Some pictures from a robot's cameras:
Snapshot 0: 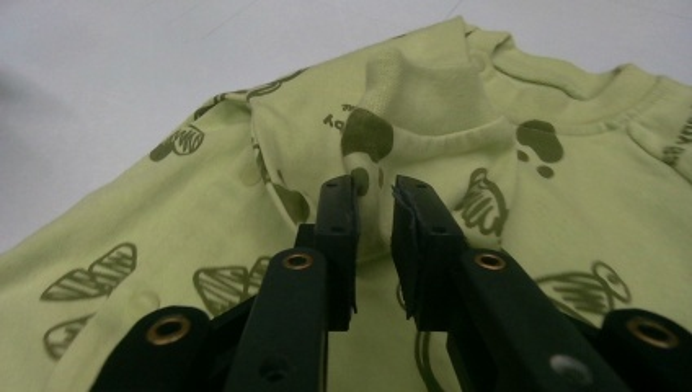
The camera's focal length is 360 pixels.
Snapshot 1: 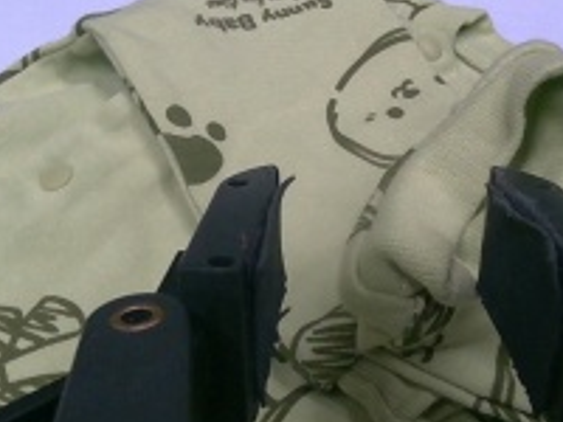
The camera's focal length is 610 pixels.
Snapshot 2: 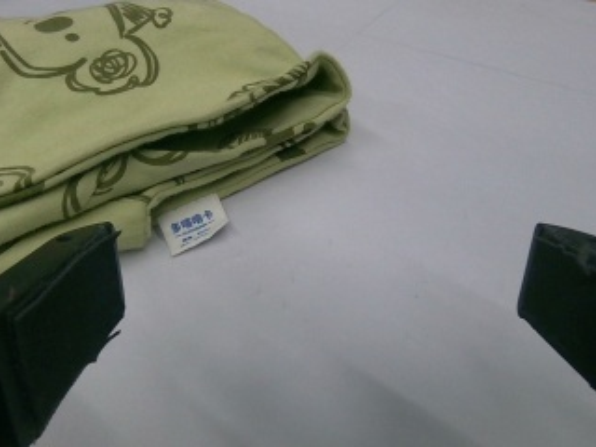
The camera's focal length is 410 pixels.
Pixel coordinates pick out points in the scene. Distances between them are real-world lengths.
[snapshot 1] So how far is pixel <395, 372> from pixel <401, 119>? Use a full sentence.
In the real scene, pixel <395, 372> and pixel <401, 119> are separated by 86 mm, point to point.
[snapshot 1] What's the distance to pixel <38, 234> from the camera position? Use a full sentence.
The range from the camera to pixel <38, 234> is 160 mm.
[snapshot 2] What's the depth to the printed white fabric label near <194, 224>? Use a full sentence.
The distance from the camera to the printed white fabric label near <194, 224> is 157 mm.
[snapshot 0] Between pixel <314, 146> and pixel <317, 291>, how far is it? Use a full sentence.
The distance from pixel <317, 291> to pixel <314, 146> is 69 mm.
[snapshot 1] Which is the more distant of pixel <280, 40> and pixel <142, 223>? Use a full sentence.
Of pixel <280, 40> and pixel <142, 223>, the one with the larger depth is pixel <280, 40>.
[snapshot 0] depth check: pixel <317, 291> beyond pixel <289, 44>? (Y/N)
N
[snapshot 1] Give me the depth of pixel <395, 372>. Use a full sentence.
Relative to the camera, pixel <395, 372> sits at a depth of 133 mm.
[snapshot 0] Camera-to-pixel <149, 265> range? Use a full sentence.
The distance from the camera to pixel <149, 265> is 125 mm.
